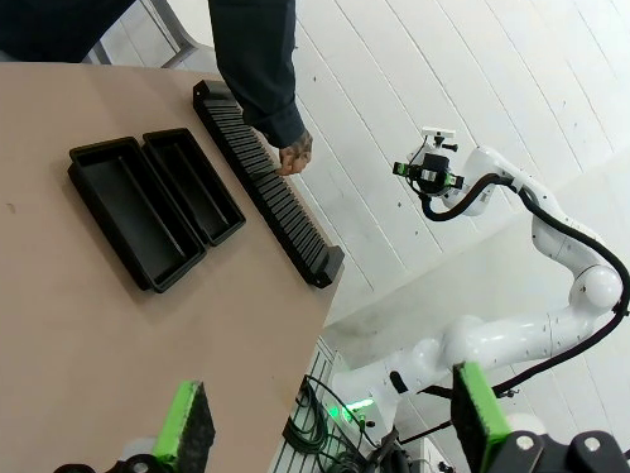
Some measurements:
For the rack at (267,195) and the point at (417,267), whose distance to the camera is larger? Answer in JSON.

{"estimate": "point at (417,267)"}

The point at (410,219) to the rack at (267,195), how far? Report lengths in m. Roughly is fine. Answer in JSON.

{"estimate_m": 1.22}

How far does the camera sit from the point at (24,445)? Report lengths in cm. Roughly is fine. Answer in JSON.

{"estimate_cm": 27}

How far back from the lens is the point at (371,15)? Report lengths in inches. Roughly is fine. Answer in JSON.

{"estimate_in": 72}

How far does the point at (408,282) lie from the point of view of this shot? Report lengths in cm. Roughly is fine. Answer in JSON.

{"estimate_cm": 203}

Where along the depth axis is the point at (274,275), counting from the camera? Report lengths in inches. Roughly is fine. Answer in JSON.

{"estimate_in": 31}

